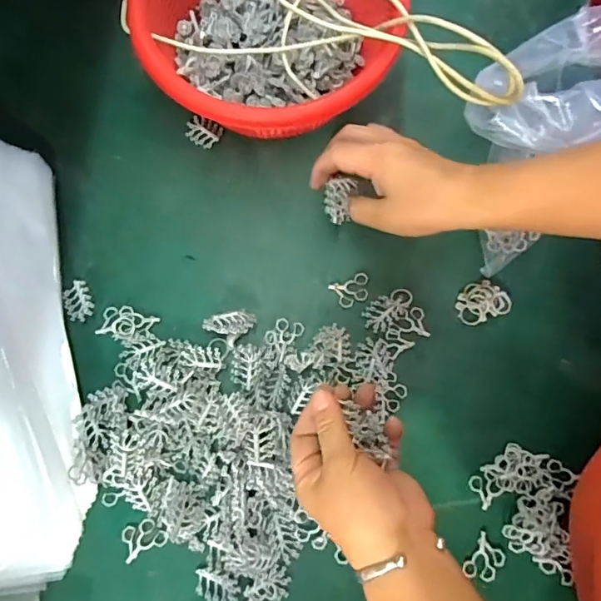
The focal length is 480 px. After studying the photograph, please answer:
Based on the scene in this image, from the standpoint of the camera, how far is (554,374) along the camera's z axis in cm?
41.6

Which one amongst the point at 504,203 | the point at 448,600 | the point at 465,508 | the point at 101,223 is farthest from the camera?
the point at 101,223

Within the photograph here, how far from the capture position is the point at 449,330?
0.424 m

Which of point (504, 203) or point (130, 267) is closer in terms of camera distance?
point (504, 203)

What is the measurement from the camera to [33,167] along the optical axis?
442 millimetres

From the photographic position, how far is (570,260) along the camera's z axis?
423 mm

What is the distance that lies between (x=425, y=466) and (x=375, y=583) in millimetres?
148

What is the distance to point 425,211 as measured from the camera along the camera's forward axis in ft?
1.137

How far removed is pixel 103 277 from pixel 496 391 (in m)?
0.356

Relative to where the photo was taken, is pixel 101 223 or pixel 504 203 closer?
pixel 504 203

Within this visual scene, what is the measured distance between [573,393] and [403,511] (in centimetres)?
22.0

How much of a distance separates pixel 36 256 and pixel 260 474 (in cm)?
26.6

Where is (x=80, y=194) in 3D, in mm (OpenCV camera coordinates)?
(-206, -99, 450)

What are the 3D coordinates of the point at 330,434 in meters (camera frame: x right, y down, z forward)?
(0.019, 0.086, 0.311)

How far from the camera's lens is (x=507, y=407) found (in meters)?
0.410

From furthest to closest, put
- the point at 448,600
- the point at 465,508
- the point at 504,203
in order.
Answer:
the point at 465,508 > the point at 504,203 > the point at 448,600

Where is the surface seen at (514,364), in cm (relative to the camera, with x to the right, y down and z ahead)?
(18.5, 5.5, 41.8)

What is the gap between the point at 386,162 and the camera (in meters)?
0.347

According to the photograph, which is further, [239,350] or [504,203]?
[239,350]

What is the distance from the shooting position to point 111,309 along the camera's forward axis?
16.62 inches

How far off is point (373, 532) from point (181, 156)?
14.26 inches

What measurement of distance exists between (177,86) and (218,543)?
36.1cm

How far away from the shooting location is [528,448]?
40.2cm
